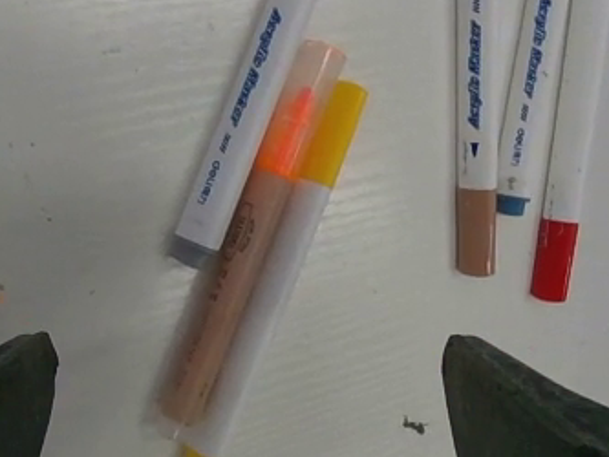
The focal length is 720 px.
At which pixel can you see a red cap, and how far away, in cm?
(553, 260), 26.4 cm

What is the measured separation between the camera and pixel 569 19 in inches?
10.10

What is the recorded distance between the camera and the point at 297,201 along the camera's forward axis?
20.7 cm

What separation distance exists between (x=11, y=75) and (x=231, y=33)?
0.190ft

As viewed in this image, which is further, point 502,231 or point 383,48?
point 502,231

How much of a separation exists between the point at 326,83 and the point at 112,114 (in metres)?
0.060

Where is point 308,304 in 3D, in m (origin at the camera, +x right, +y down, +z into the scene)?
(0.001, 0.024, 0.223)

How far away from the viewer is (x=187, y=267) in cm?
20.0

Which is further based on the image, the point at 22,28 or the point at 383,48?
the point at 383,48

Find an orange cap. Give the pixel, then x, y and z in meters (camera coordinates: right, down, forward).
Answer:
[297,95], at (-0.002, -0.037, 0.202)

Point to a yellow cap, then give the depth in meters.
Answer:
(335, 116), 0.207 meters

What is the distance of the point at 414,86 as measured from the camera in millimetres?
227

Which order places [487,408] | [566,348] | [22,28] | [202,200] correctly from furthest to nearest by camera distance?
[566,348] → [202,200] → [22,28] → [487,408]

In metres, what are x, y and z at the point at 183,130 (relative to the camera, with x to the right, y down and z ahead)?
(-0.032, -0.026, 0.192)

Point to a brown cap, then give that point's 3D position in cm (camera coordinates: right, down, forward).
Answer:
[476, 227], at (5.7, 0.0, 24.2)

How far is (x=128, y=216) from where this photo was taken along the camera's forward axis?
19.0 centimetres

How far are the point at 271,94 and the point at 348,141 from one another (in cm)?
2.9

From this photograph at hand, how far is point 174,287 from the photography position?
0.199 m

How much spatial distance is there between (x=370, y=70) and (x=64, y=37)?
8.9 cm

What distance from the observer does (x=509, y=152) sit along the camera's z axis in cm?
24.6

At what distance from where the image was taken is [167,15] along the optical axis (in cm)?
18.5
